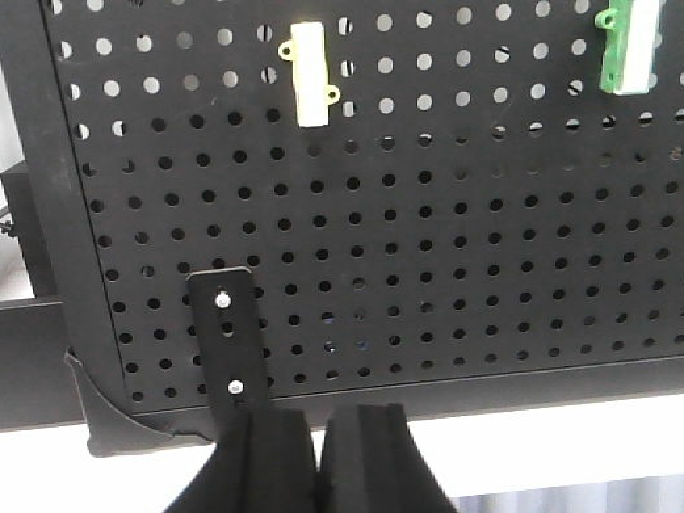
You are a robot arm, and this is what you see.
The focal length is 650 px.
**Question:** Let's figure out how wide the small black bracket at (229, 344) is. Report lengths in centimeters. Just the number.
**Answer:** 3.0

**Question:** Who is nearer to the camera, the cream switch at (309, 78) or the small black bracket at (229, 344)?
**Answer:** cream switch

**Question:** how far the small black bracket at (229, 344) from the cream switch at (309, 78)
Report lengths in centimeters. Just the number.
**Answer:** 12.7

